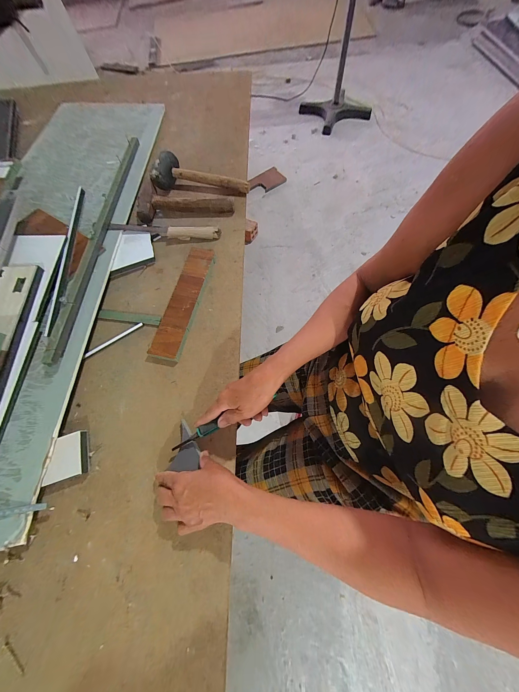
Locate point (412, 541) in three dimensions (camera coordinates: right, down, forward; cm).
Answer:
(15.9, 20.3, 24.7)

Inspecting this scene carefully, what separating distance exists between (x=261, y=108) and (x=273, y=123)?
0.17m

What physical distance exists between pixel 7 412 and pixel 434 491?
60.4 cm

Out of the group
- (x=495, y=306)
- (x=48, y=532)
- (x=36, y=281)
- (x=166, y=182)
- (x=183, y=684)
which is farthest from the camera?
(x=166, y=182)

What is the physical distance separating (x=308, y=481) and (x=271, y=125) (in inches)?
80.74

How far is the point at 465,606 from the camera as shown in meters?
0.20

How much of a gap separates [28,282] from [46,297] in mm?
36

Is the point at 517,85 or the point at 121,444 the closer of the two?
the point at 121,444

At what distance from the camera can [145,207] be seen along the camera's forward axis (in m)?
0.57

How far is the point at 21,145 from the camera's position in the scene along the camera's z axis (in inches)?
28.86

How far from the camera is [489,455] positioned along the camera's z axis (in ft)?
0.57

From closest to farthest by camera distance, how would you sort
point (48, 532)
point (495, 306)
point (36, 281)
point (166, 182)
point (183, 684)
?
point (495, 306), point (183, 684), point (48, 532), point (36, 281), point (166, 182)

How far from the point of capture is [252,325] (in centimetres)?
109.4

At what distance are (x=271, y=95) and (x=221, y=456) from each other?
2.32m

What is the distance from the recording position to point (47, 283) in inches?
18.55

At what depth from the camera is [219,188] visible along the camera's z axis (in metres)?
0.62

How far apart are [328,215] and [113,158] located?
1008 mm

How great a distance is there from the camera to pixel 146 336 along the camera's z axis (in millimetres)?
489

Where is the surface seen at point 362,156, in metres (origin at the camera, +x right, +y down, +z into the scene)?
(0.581, -1.074, 1.346)

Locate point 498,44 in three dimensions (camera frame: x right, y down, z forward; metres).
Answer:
(1.489, -1.882, 1.483)

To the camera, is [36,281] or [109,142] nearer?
[36,281]

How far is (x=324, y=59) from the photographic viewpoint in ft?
4.90

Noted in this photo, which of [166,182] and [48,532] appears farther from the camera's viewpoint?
[166,182]
